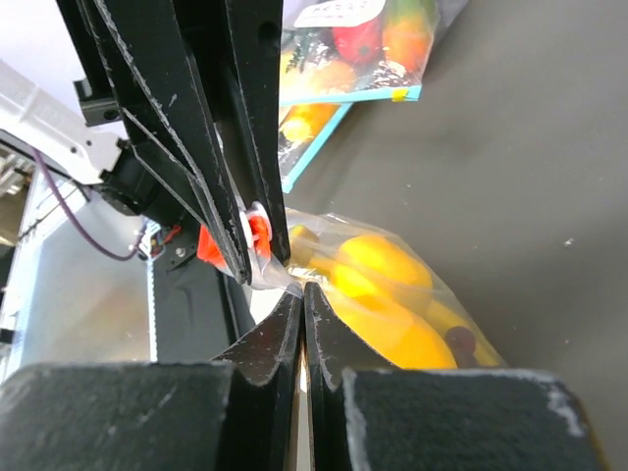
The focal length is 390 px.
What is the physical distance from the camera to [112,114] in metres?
0.16

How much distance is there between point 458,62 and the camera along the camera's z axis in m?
0.44

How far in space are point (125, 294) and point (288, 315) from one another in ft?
1.90

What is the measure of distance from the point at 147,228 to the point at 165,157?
0.54m

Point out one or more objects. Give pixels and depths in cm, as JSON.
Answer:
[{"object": "red zip strip", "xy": [259, 233], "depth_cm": 13.5}]

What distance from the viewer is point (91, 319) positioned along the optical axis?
0.63 metres

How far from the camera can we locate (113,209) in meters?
0.76

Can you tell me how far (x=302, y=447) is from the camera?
3.56 inches

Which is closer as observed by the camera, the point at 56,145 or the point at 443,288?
the point at 443,288

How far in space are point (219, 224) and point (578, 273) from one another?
0.924 ft

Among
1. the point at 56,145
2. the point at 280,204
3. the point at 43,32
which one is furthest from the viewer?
the point at 43,32

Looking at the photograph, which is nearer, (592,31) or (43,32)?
(592,31)

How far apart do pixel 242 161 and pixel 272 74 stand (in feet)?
0.11

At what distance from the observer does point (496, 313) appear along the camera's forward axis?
30.7 centimetres

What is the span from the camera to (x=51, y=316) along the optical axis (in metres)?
0.71

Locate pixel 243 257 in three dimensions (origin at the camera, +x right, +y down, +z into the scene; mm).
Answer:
(-25, 7, 135)

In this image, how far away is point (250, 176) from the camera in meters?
0.14

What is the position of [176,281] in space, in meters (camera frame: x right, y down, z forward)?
(-0.195, 0.060, 0.543)
